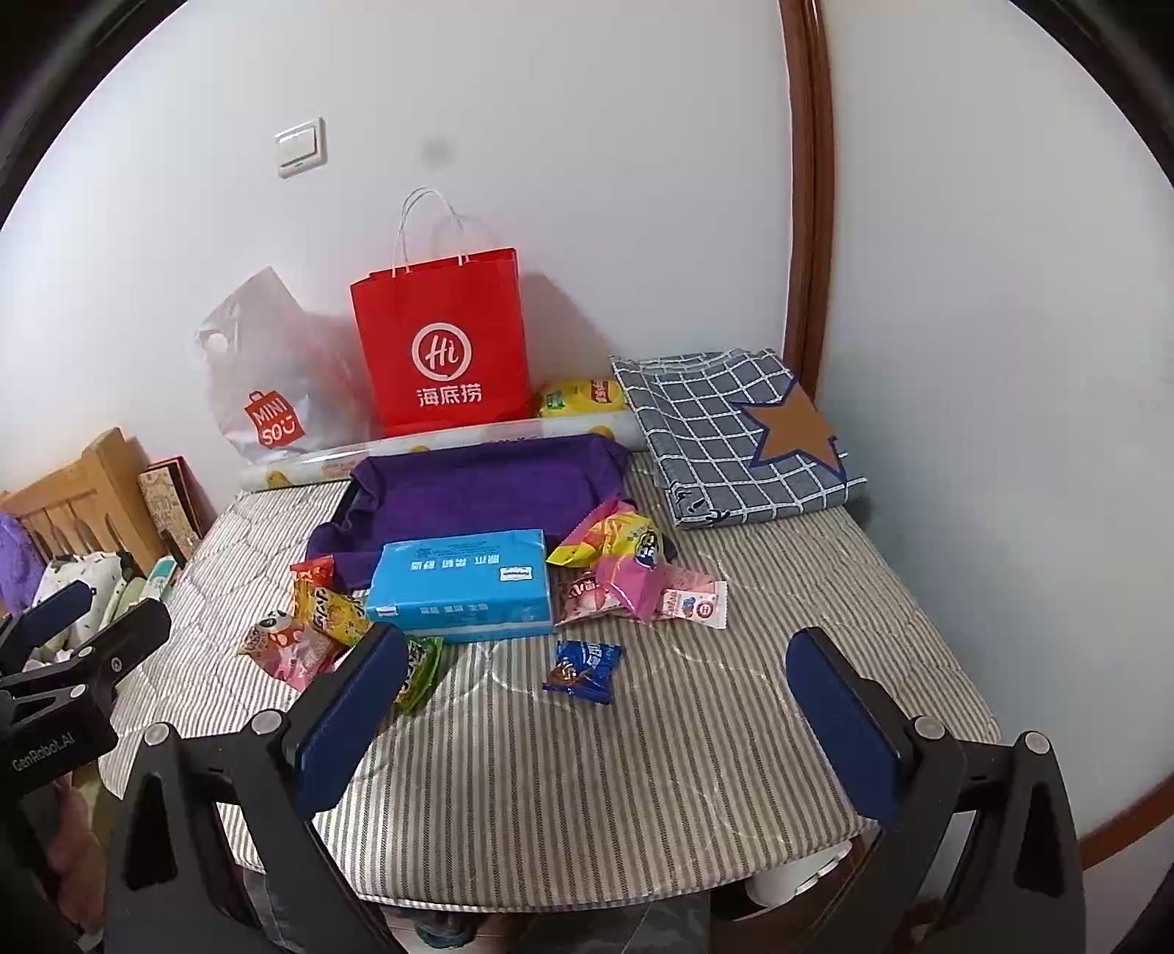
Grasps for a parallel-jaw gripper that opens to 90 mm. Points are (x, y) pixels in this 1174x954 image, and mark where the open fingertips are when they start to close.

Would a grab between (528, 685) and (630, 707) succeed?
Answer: Yes

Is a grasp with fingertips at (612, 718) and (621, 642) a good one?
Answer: No

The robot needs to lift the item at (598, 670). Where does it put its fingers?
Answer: [[539, 671], [625, 685]]

